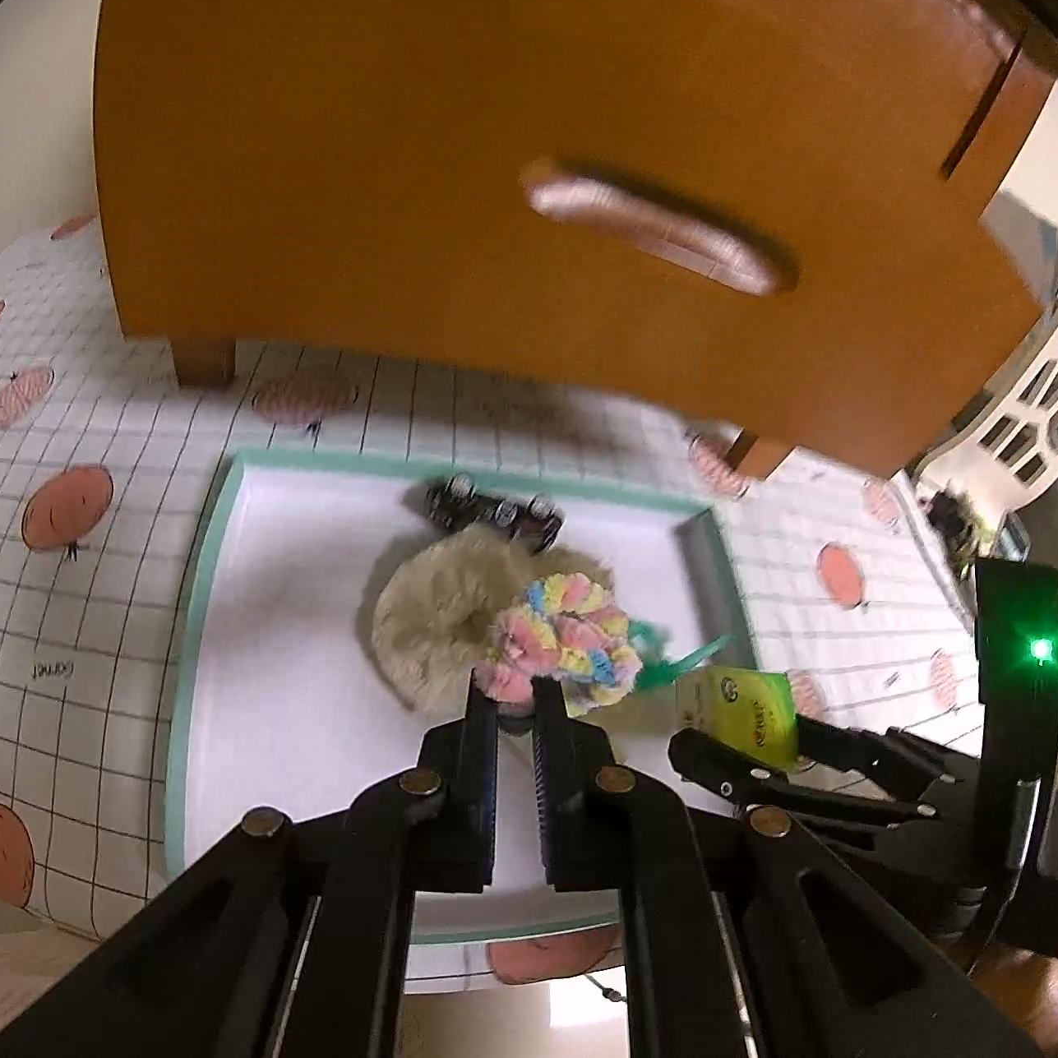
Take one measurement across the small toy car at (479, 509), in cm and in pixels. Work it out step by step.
Real span: about 7.2 cm
Edges: (426, 495), (558, 531)
Span in pixels = sqrt((558 - 426)^2 + (531 - 495)^2) = 137 px
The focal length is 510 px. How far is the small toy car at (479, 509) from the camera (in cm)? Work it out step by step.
Depth = focal length * real span / span in pixels = 510 * 7.2 / 137 = 26.8 cm
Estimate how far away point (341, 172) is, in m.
0.106
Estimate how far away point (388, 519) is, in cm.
27.5
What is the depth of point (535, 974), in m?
0.174
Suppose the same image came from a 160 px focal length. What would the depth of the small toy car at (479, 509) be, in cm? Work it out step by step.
Depth = focal length * real span / span in pixels = 160 * 7.2 / 137 = 8.4 cm
